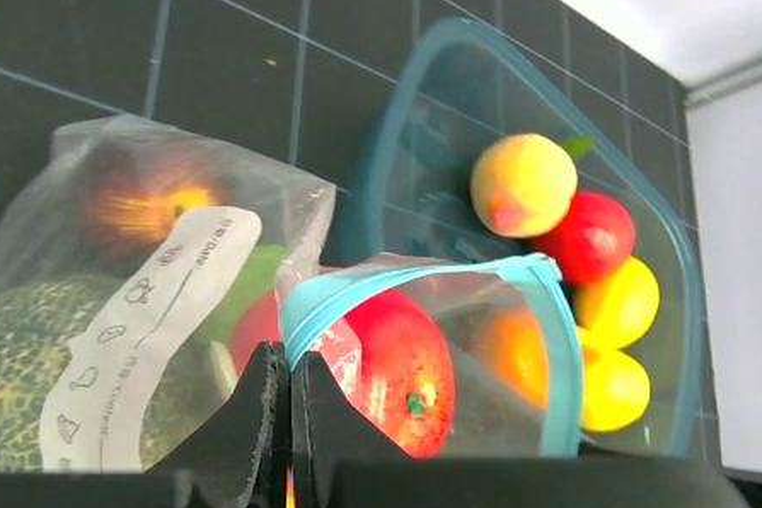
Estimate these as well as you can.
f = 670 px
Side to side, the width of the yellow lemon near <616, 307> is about 0.07 m.
